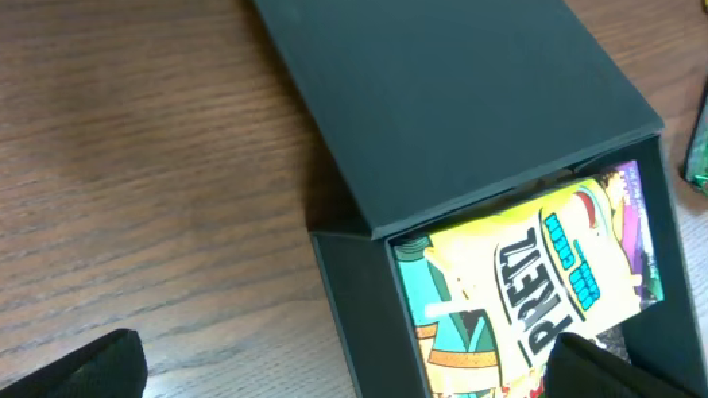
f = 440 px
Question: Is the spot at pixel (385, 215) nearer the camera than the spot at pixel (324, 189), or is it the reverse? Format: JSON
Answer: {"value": "spot at pixel (385, 215)"}

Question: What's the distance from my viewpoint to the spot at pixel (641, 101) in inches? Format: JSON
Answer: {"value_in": 10.0}

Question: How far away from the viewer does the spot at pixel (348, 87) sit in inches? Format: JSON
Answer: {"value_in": 8.0}

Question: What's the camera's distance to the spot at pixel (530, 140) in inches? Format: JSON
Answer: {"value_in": 8.5}

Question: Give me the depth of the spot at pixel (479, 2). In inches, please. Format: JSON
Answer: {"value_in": 10.0}

